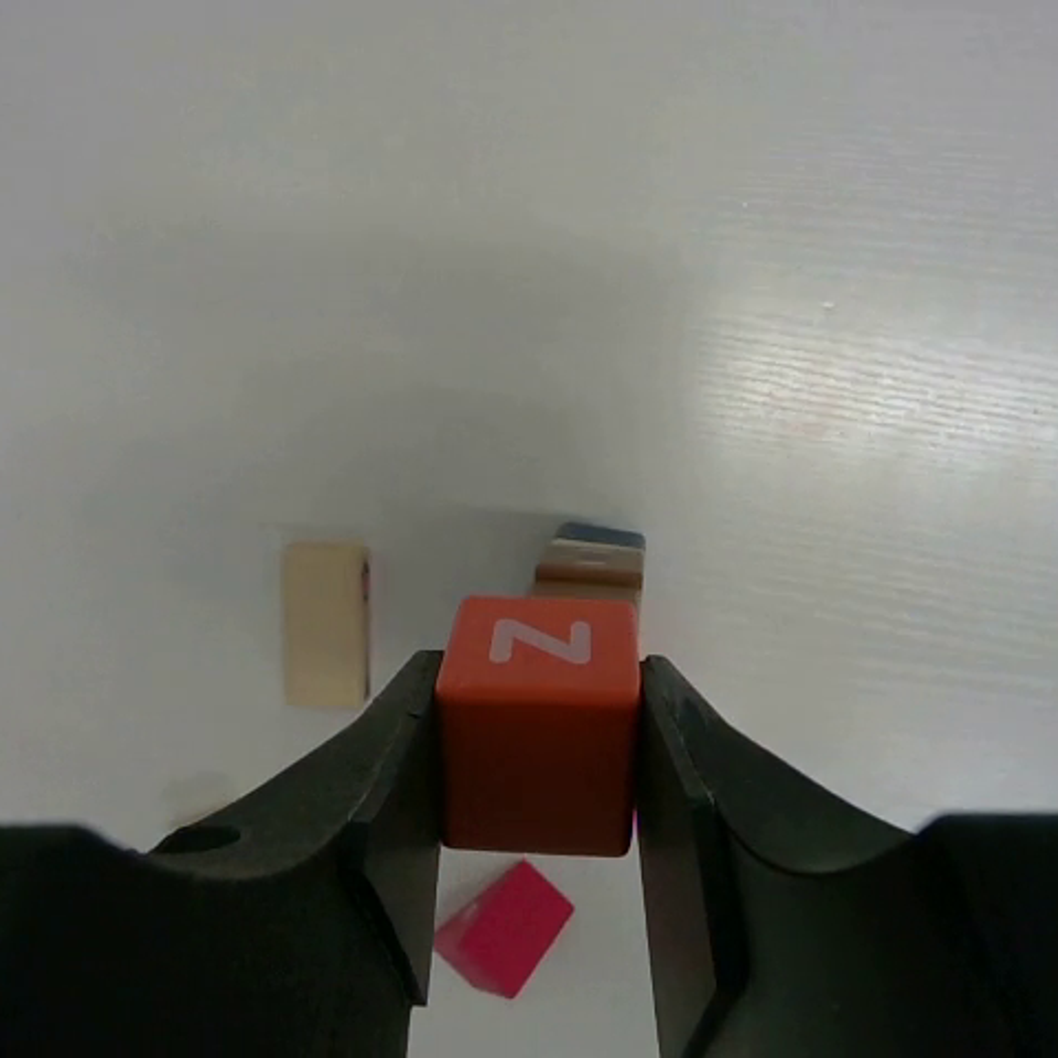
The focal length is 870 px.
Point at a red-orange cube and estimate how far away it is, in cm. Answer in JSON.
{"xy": [536, 684], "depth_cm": 12.1}
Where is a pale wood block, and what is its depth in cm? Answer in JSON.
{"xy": [322, 574], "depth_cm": 31.2}
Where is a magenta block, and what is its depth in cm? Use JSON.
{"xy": [499, 937], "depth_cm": 32.5}
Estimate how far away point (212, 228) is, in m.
0.305
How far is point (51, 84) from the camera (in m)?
0.301
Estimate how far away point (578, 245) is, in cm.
29.2
